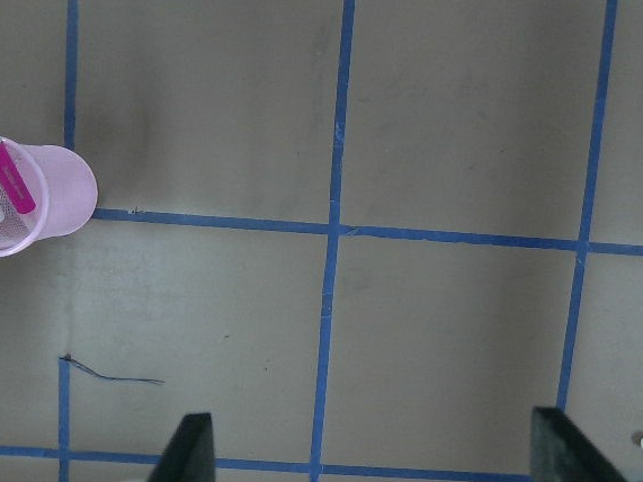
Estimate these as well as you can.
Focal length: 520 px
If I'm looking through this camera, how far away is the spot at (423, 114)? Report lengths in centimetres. 47.9
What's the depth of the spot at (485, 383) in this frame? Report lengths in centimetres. 51.5
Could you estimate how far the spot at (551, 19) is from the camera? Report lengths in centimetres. 46.7
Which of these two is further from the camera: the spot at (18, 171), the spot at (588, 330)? spot at (588, 330)
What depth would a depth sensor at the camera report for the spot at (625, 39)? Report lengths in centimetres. 47.0
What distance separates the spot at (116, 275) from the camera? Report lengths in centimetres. 49.8
